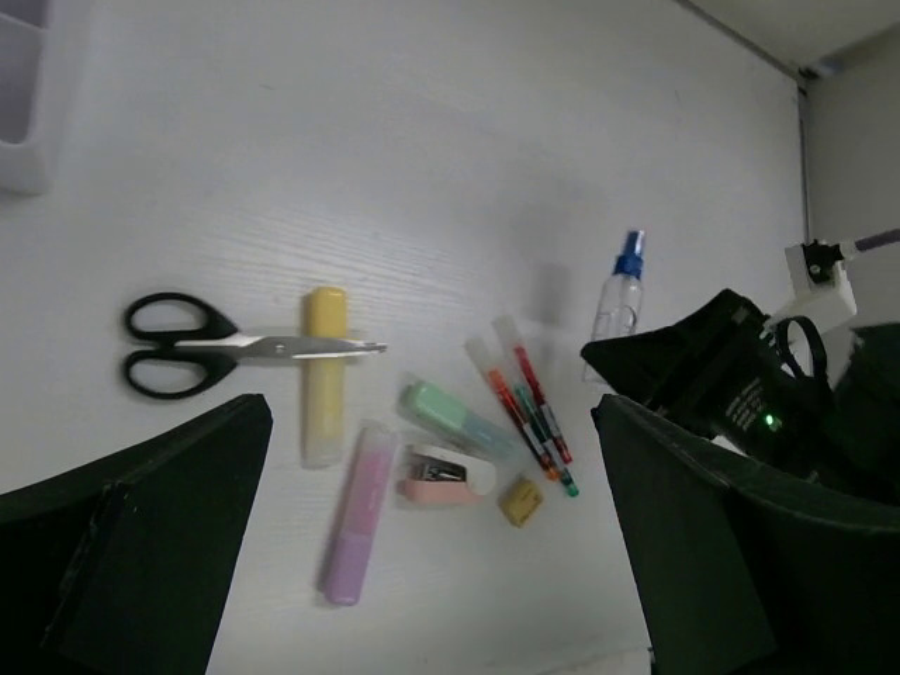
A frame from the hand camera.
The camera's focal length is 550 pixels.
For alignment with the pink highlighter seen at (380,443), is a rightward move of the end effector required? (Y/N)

N.

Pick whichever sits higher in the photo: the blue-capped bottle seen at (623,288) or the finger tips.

The blue-capped bottle seen at (623,288).

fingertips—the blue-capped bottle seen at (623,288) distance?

35.5 cm.

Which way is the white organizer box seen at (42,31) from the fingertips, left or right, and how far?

Left: 16.9 cm.

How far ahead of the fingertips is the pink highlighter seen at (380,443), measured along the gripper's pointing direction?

10.9 cm.

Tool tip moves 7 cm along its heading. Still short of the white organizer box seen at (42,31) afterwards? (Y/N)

Y.

